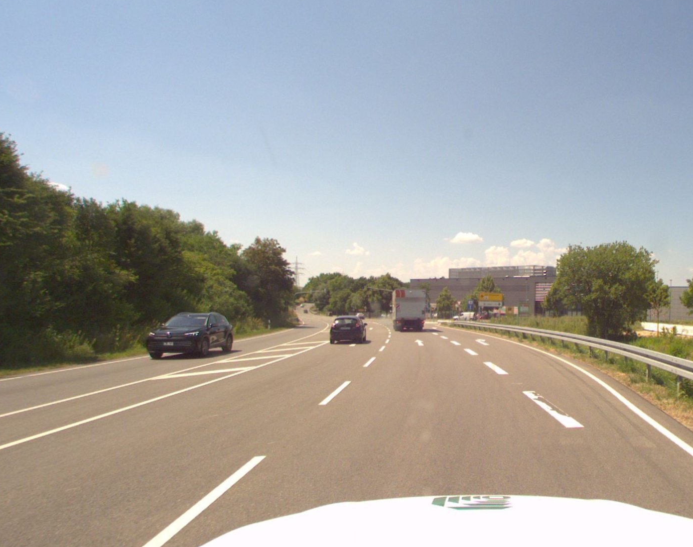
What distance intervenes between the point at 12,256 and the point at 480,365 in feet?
53.3

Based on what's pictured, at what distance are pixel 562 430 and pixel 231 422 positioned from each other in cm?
462

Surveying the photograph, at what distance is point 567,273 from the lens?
33.2 metres

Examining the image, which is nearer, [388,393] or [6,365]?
[388,393]

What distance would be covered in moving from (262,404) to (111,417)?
6.87 feet

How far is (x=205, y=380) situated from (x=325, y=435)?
7003mm

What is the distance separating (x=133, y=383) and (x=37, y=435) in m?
5.16

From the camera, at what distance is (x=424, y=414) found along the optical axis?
7.20m

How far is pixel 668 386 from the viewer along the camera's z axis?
8.37 meters

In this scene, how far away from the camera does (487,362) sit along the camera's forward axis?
570 inches

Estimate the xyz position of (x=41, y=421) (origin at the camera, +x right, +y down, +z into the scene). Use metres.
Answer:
(-4.21, 2.17, 8.14)

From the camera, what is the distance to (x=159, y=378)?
13.2 meters

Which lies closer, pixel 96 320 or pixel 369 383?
pixel 369 383

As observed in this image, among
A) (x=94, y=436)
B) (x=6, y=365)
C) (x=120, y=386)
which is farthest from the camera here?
(x=6, y=365)

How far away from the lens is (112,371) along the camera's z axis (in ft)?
50.8

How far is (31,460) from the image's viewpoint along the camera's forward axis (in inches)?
237

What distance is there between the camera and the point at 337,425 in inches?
265

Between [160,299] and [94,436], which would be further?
[160,299]

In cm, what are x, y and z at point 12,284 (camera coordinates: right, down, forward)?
(-1242, 59, 2272)

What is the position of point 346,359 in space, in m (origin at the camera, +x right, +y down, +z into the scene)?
(0.18, 2.97, 17.23)

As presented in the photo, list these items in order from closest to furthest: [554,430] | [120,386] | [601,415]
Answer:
1. [554,430]
2. [601,415]
3. [120,386]

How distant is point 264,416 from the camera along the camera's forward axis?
25.5ft

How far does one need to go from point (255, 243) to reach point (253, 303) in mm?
8656
